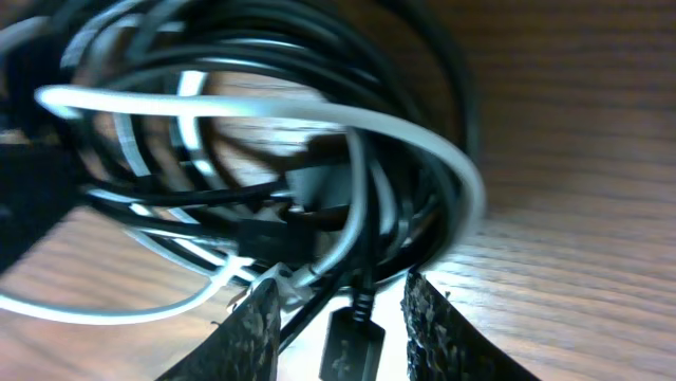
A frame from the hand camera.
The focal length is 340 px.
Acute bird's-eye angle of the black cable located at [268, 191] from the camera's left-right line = 2 degrees
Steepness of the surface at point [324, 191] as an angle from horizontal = 15 degrees
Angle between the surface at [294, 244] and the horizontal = 40 degrees
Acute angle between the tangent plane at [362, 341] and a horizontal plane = 42 degrees
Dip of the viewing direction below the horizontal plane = 60 degrees
